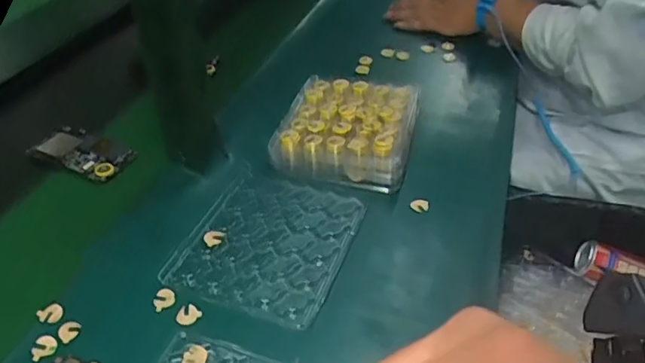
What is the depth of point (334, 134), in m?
0.606
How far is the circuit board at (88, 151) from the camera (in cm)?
64.2
